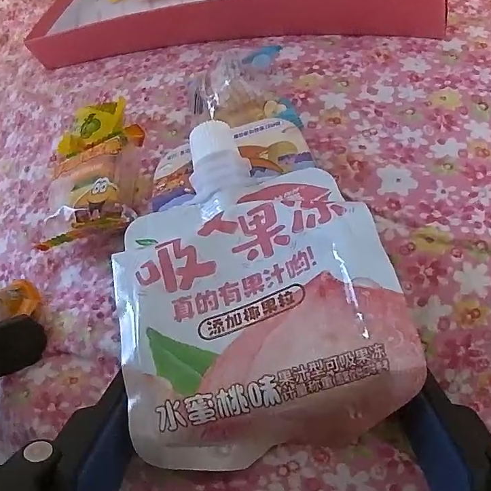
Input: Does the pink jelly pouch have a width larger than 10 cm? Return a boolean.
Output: false
